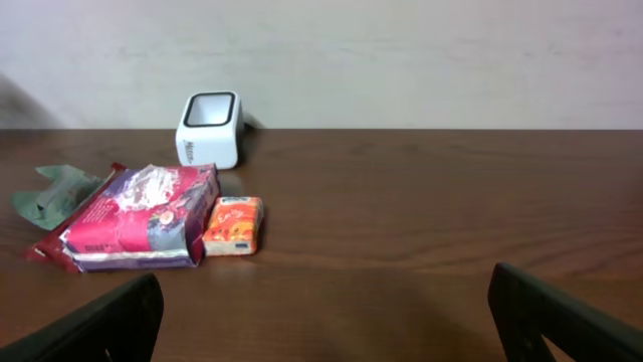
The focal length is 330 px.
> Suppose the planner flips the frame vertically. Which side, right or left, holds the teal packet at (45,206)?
left
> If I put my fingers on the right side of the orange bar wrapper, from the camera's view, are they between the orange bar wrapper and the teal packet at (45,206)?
no
